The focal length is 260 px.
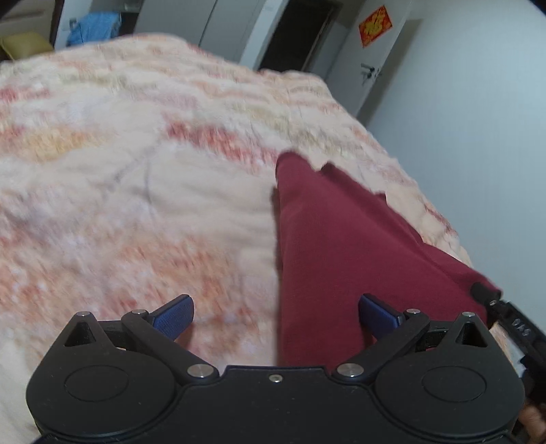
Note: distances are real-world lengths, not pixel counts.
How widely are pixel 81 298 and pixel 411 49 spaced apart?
9.240ft

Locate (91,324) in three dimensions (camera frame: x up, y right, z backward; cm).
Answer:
(-3.2, -6.7, -7.1)

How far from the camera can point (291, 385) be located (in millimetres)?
55

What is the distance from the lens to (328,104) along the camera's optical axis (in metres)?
0.888

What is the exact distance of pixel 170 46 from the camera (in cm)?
105.9

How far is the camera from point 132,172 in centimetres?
24.6

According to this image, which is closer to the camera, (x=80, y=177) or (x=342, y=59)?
(x=80, y=177)

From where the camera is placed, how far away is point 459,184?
127.8cm

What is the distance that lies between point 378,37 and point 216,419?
2623 mm

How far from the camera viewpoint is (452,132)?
52.57 inches

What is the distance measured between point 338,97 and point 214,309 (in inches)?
101.55

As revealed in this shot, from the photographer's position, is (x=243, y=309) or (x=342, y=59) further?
(x=342, y=59)

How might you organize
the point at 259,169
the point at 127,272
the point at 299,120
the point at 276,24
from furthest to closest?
the point at 276,24
the point at 299,120
the point at 259,169
the point at 127,272

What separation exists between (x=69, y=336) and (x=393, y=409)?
10.4cm

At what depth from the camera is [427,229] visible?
396mm

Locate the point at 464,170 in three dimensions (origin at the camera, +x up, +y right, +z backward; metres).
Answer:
(0.414, 1.189, -1.240)

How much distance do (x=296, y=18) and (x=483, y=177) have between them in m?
3.687

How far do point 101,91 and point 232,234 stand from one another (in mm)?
465

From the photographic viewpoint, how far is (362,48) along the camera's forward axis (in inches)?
72.79

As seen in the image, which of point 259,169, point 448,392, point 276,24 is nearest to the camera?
point 448,392

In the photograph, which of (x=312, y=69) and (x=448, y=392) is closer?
(x=448, y=392)

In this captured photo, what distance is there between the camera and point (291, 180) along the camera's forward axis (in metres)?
0.227

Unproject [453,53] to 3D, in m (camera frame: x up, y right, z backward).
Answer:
(1.440, 1.403, -1.227)
